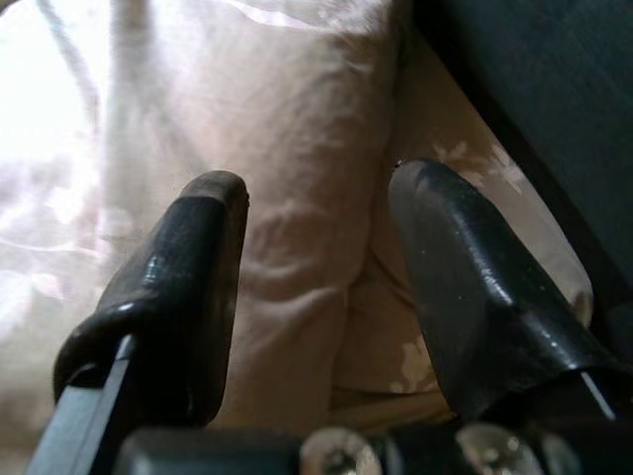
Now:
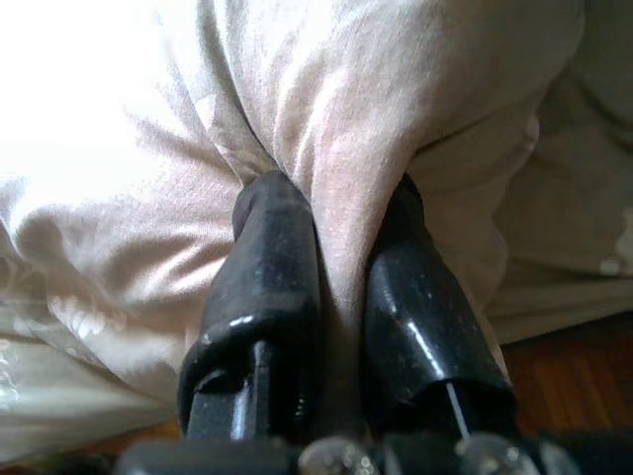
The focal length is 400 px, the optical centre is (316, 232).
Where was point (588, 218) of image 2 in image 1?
[380, 349]
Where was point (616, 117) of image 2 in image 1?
[394, 276]
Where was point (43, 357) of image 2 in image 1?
out of view
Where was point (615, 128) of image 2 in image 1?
[394, 284]
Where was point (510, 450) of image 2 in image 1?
on the gripper
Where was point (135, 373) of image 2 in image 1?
out of view
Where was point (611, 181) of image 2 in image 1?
[394, 321]
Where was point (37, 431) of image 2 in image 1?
out of view
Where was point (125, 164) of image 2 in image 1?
out of view
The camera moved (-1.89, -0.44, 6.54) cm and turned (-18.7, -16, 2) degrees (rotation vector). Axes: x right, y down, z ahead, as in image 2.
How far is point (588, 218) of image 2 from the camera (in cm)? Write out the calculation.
Same point in image 1: (380, 349)
Lens distortion: small
Corrected for the turn = (380, 349) rotated by (18.7, 16, -2) degrees = (501, 214)
Disparity in x = 501 − 588 = -87 px
Pixels from centre = 501 − 316 = 185 px
Depth = (focal length × move right − pixels from centre × move ahead) / disparity = (400 × (-1.89) − 185 × 6.54) / (-87) = (-756 − 1209.9) / (-87) = -1965.9 / (-87) = 22.6 cm
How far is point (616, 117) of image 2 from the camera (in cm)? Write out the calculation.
Same point in image 1: (394, 276)
Lens distortion: small
Corrected for the turn = (394, 276) rotated by (18.7, 16, -2) degrees = (523, 135)
Disparity in x = 523 − 616 = -93 px
Pixels from centre = 523 − 316 = 207 px
Depth = (focal length × move right − pixels from centre × move ahead) / disparity = (400 × (-1.89) − 207 × 6.54) / (-93) = (-756 − 1353.78) / (-93) = -2109.78 / (-93) = 22.7 cm
